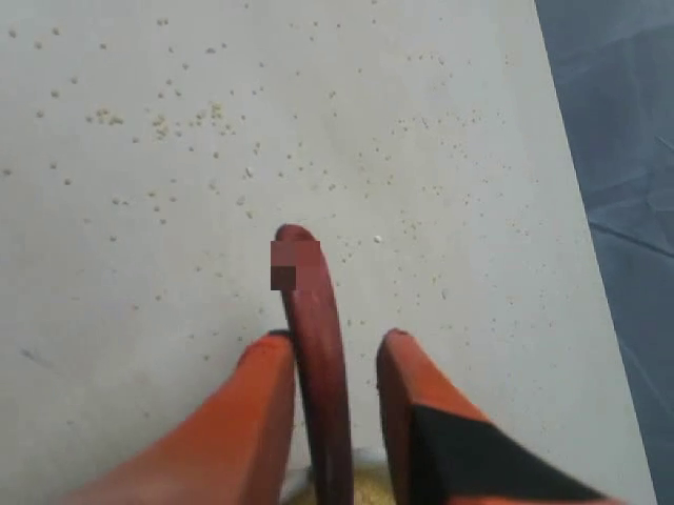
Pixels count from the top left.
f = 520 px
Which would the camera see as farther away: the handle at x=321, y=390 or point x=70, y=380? point x=70, y=380
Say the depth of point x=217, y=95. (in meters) roughly 0.181 m
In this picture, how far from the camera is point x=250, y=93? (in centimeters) roughly 19.0 cm
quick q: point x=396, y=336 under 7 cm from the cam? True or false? false
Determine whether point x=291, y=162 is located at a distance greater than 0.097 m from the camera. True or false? true
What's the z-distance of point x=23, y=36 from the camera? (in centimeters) roughly 14.3 cm
